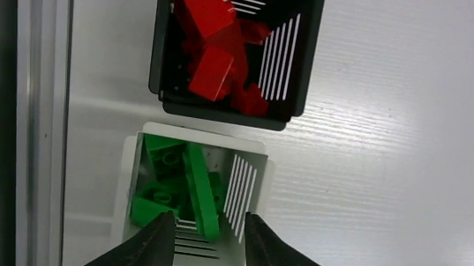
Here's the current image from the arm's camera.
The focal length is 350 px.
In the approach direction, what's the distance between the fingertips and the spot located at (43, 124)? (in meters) 0.145 meters
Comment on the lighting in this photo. The scene is rather dim, with a soft sheen of light reflecting off the pale surface.
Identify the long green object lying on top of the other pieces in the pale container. It is a long, narrow green block.
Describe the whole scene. Two open bins sit on a pale, shiny surface, seen from above. The black bin holds red blocks and the white one holds green blocks. Dark gripper fingers reach in from the bottom edge.
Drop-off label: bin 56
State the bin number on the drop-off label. Bin 56
